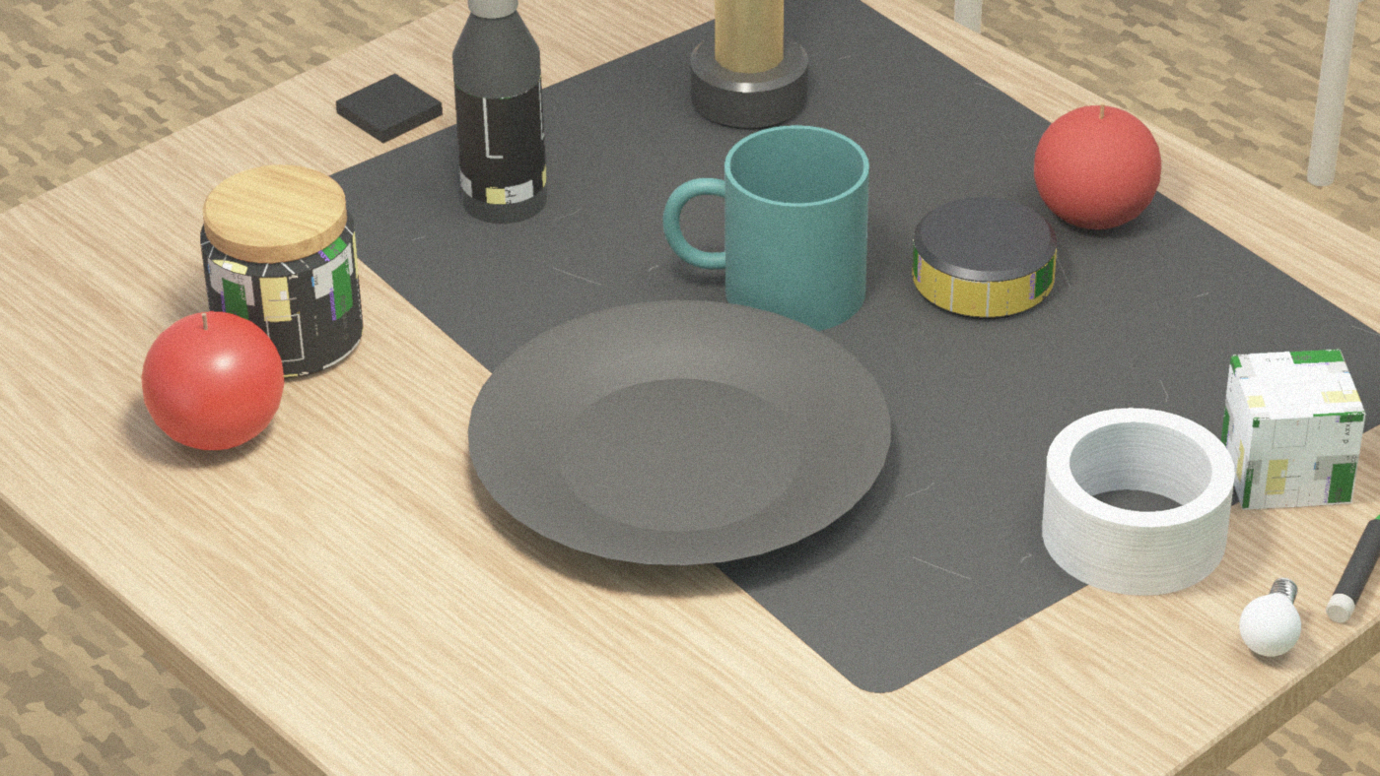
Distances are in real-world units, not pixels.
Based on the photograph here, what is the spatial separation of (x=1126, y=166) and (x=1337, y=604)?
13.96 inches

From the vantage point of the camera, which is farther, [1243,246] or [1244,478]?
[1243,246]

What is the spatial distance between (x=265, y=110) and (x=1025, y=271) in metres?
0.528

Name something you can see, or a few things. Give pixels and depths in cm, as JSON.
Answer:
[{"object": "mug", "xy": [788, 239], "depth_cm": 180.8}, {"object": "bulb", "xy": [1272, 620], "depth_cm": 160.6}]

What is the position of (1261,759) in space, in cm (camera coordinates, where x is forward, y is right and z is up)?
(261.2, 47.5, -30.9)

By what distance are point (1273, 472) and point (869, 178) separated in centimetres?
38.4

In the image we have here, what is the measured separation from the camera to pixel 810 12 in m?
2.134

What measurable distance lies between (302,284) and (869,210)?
376mm

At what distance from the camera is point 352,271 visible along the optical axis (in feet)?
5.928

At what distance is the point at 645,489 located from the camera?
173.1 cm

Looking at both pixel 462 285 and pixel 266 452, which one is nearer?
pixel 266 452

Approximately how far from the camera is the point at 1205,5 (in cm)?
356.0

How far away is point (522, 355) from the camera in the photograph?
1.799 m

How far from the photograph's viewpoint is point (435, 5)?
3.580m

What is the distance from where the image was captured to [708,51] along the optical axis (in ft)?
6.659

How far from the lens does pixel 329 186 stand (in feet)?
5.915

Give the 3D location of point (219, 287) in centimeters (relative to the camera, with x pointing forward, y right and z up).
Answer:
(178.9, -26.8, 5.8)
